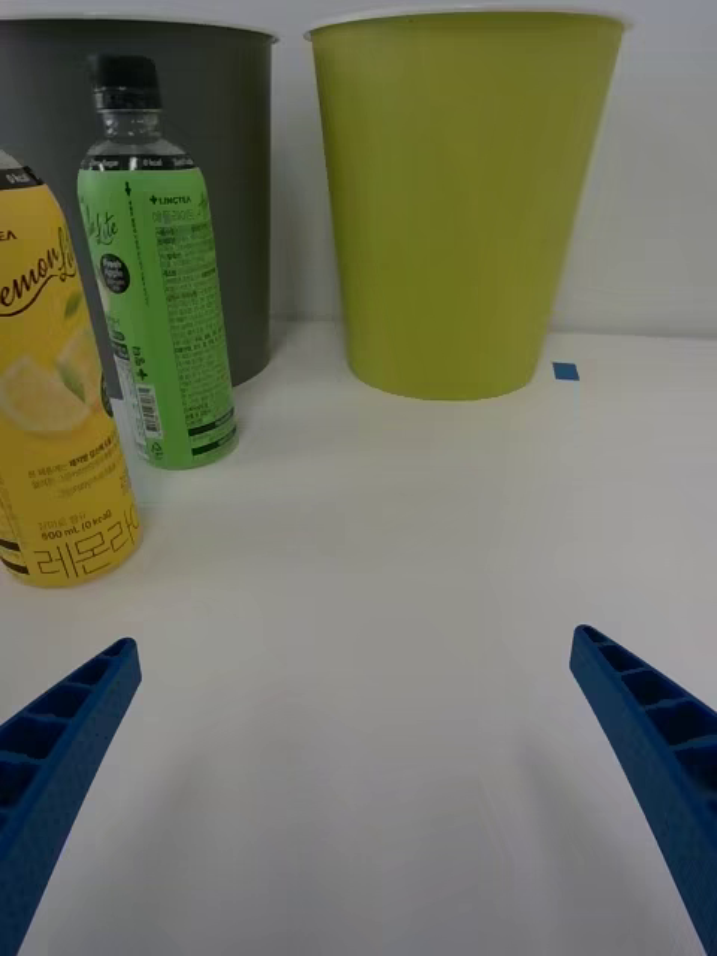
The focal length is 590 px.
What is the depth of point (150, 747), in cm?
20.0
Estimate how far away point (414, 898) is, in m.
0.161
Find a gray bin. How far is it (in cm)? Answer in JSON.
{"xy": [224, 181], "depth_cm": 37.8}
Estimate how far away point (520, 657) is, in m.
0.232
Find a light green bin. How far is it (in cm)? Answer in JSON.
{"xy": [456, 211], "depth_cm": 36.0}
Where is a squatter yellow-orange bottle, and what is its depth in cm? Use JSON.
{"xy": [61, 435], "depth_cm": 23.3}
